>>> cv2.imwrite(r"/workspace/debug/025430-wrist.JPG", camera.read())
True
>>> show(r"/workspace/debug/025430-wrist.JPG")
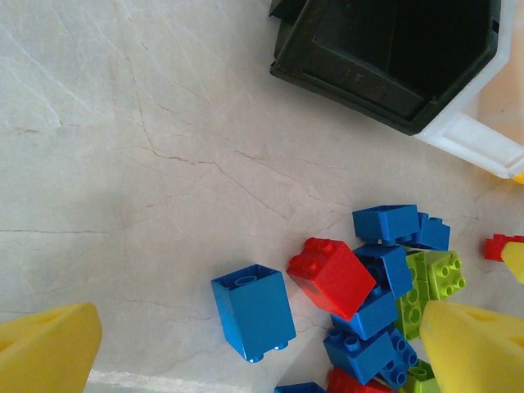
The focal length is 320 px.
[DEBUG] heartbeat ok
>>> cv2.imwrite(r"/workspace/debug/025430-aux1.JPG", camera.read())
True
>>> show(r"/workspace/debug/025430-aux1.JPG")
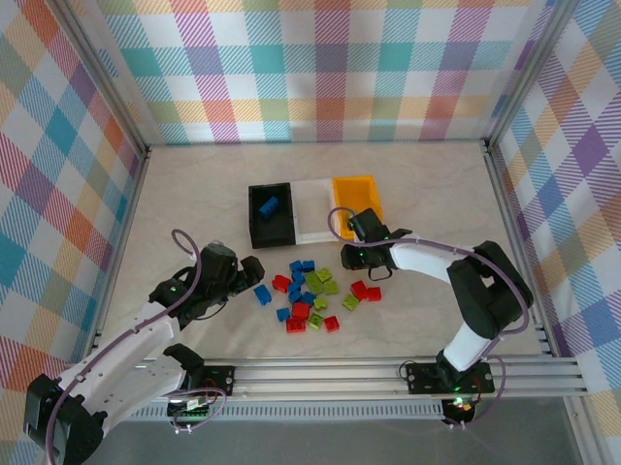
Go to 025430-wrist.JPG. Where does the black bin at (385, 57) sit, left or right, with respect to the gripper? Right.
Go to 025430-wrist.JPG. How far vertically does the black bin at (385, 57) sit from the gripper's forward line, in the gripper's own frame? 2.4 inches up.
